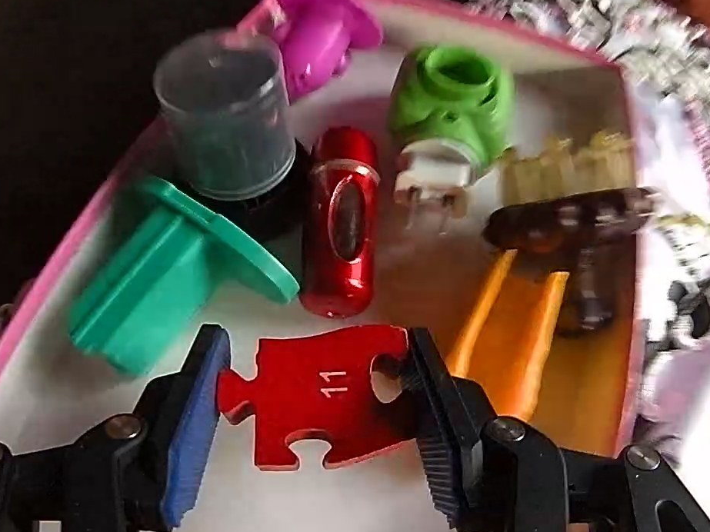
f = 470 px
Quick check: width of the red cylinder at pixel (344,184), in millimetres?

The red cylinder at pixel (344,184) is roughly 24 millimetres across.

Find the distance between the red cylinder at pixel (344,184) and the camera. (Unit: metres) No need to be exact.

The range from the camera to the red cylinder at pixel (344,184) is 0.16 metres.

